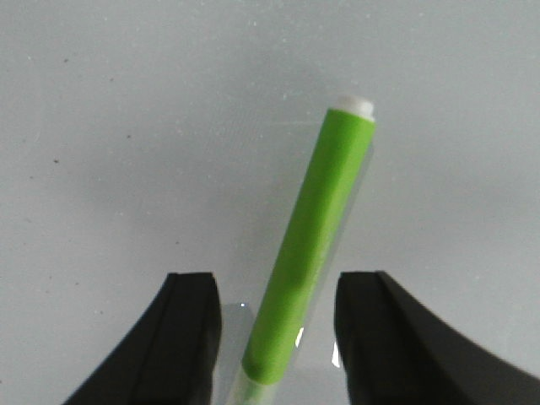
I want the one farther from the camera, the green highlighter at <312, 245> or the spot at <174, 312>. the green highlighter at <312, 245>
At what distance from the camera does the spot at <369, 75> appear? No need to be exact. 14 centimeters
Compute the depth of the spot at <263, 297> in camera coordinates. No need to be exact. 14 centimeters
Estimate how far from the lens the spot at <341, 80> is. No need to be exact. 14 centimeters
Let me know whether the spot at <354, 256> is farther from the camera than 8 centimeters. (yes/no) yes
